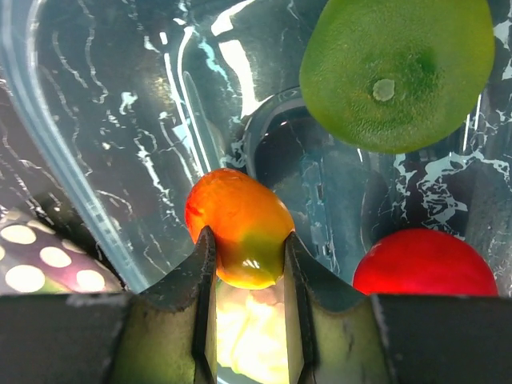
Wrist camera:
> Is the red fruit at [424, 268] lost if only the right half of the frame is kept?
no
> A pointer held at the orange-red fruit at [238, 220] should indicate the red fruit at [424, 268]. Which way in the image does it aim horizontally, right or left?
right
> Name the side of the orange-red fruit at [238, 220] where the green fruit at [396, 72] is, right or left.
right
> Swinging the camera left or right: which one points it more away from the dotted bag at [32, 268]?
right
